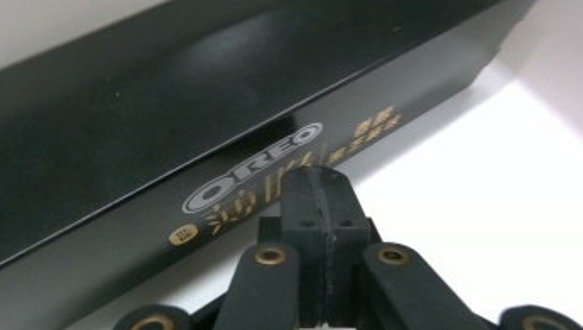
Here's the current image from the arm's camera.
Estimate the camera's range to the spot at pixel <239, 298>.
~5.9 centimetres.
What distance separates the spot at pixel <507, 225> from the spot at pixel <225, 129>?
~11.3 centimetres.
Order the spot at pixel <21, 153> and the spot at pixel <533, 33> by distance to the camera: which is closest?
The spot at pixel <21, 153>.
